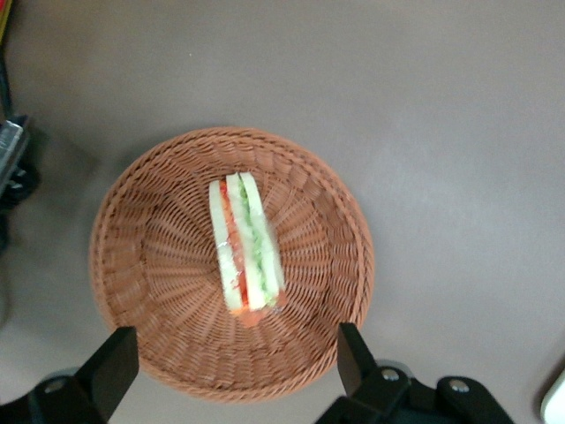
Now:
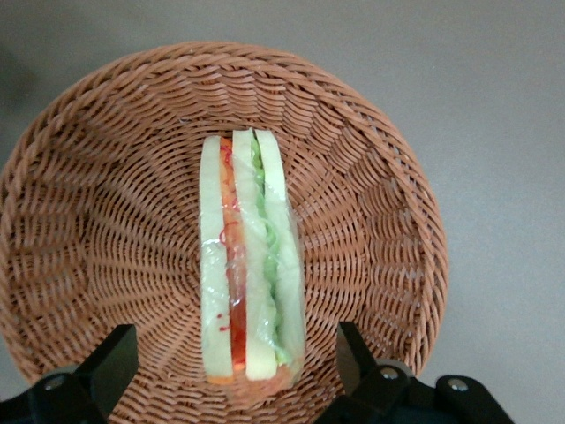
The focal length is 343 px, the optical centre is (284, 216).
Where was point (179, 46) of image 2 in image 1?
[187, 134]
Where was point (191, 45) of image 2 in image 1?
[193, 133]
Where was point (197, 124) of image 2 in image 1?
[203, 174]
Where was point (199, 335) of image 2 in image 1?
[226, 310]
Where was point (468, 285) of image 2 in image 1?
[402, 250]
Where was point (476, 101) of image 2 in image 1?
[381, 127]
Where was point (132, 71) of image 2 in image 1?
[162, 154]
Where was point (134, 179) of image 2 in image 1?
[169, 215]
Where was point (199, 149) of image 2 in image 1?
[207, 190]
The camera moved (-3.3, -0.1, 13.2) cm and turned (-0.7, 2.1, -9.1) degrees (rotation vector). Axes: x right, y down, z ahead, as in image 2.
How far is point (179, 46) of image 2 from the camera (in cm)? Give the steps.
Same point in image 1: (187, 134)
Lens distortion: small
Corrected for the turn = (187, 134) rotated by (0.7, -2.1, 9.1) degrees = (188, 113)
Shift in y = 113 - 46 = 67 px
Pixels from centre = 113 - 216 = -103 px
Depth = (focal length * move down - pixels from centre * move ahead) / shift = (343 * (-0.1) - (-103) * 13.2) / 67 = (-34.3 - (-1359.6)) / 67 = 1325.3 / 67 = 19.8 cm
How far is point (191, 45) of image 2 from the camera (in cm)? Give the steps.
Same point in image 1: (193, 133)
Lens distortion: small
Corrected for the turn = (193, 133) rotated by (0.7, -2.1, 9.1) degrees = (194, 113)
Shift in y = 113 - 45 = 68 px
Pixels from centre = 113 - 216 = -103 px
Depth = (focal length * move down - pixels from centre * move ahead) / shift = (343 * (-0.1) - (-103) * 13.2) / 68 = (-34.3 - (-1359.6)) / 68 = 1325.3 / 68 = 19.5 cm
